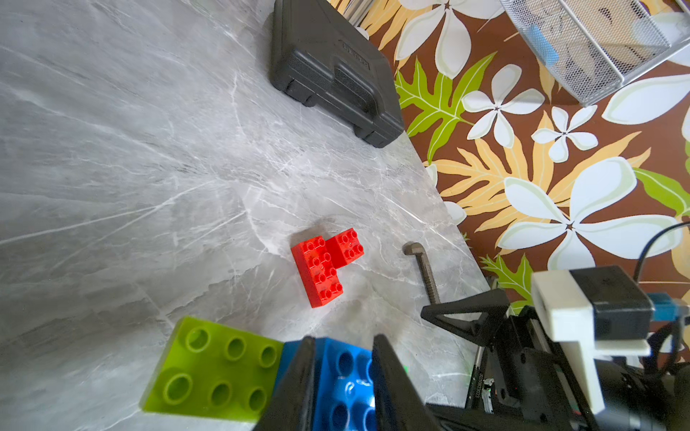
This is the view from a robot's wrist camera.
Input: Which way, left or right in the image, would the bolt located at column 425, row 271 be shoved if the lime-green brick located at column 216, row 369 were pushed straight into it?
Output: Right.
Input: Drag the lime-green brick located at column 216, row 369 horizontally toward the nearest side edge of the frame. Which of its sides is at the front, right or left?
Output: Left.
